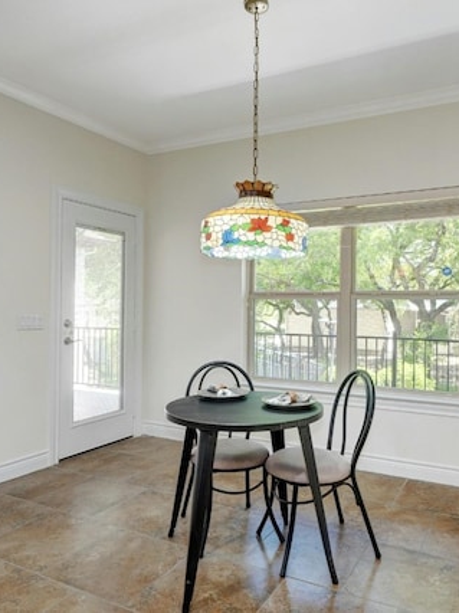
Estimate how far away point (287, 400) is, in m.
2.43
